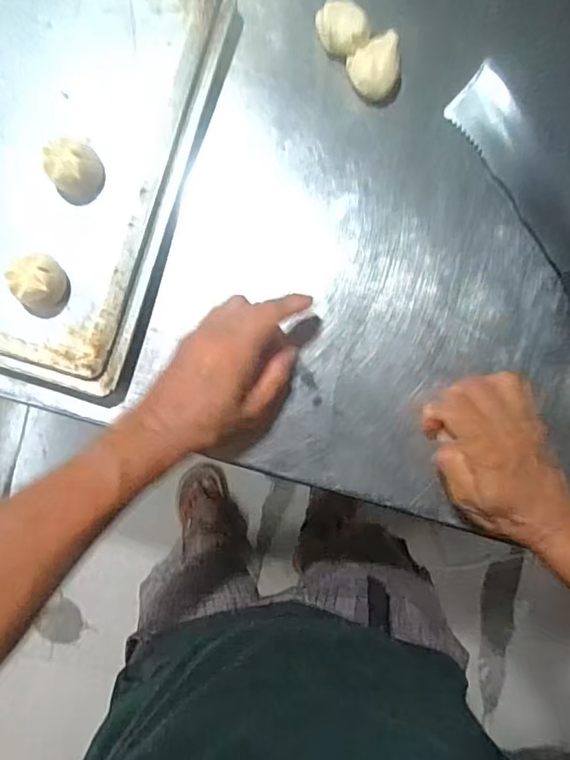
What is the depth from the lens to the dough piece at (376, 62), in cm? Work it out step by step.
Edge pixels: (374, 36), (374, 103)
True size across the line of sight ≈ 5.3 cm
Apparent size = 103 - 36 = 67 px
Focal length ≈ 550 px
Depth = focal length · true size / apparent size = 550 · 5.3 / 67 = 43.5 cm
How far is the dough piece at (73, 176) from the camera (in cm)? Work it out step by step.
Edge pixels: (73, 138), (74, 205)
True size across the line of sight ≈ 5.0 cm
Apparent size = √((74 - 73)² + (205 - 138)²) = 67 px
Depth = focal length · true size / apparent size = 550 · 5.0 / 67 = 41.0 cm
